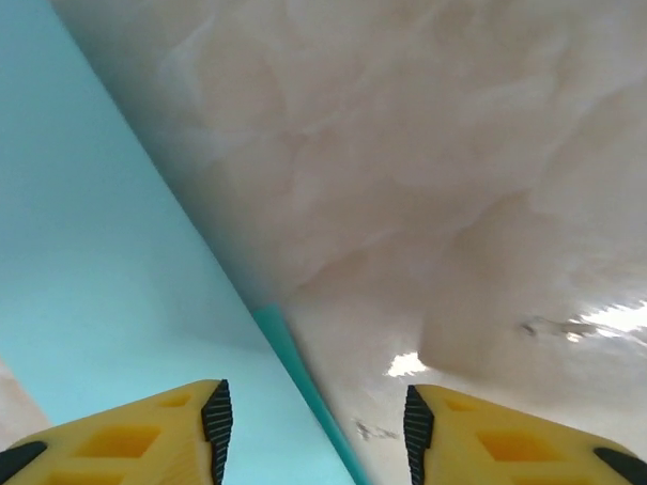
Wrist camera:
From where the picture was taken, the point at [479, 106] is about 85 mm away.
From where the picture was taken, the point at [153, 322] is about 116 mm away.
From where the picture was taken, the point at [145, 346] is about 119 mm away.
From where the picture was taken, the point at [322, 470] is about 122 mm away.
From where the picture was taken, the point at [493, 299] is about 95 mm away.
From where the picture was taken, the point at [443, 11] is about 83 mm away.
